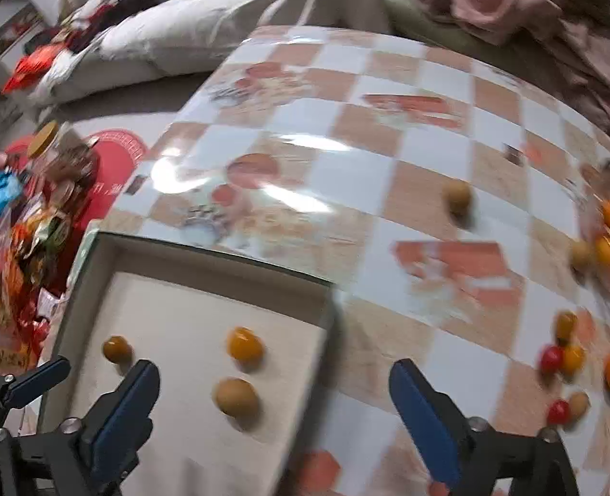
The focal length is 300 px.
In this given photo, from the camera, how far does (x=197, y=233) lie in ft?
0.77

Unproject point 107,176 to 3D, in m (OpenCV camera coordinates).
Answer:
(-0.464, -0.187, 0.580)

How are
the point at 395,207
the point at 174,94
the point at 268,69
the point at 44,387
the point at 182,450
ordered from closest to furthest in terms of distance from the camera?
the point at 44,387 → the point at 182,450 → the point at 395,207 → the point at 268,69 → the point at 174,94

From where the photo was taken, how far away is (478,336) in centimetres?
17.2

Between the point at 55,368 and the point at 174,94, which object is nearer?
the point at 55,368

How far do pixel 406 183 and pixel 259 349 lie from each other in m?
0.17

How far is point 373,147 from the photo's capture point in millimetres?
248

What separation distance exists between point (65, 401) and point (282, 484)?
20.9cm

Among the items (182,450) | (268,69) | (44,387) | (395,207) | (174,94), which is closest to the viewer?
(44,387)

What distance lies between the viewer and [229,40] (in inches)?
32.90

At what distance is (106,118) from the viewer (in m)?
1.33

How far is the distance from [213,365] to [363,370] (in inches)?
3.98

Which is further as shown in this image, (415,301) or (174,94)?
(174,94)

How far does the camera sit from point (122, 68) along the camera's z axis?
3.543 feet

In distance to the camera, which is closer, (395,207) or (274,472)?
(274,472)

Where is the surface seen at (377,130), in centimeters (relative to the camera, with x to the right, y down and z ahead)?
(7.0, -11.0, 25.6)

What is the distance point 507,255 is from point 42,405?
40.3cm

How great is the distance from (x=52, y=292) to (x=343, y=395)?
555mm

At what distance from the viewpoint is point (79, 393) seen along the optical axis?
18.1 centimetres

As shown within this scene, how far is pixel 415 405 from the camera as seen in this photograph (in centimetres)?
8.7

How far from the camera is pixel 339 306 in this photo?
0.19m

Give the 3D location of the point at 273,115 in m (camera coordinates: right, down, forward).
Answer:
(-0.029, -0.138, 0.283)

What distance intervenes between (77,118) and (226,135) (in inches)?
80.24
